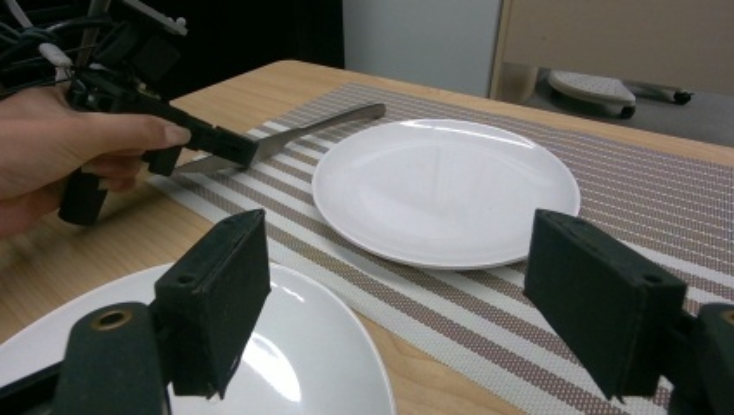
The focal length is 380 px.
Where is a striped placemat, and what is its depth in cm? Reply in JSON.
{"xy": [656, 194], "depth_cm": 29.4}
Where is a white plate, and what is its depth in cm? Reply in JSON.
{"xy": [431, 185], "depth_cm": 31.2}
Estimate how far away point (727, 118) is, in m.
1.62
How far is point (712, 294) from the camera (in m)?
0.22
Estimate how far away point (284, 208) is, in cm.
30.3
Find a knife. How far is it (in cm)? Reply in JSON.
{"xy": [265, 146], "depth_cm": 35.8}
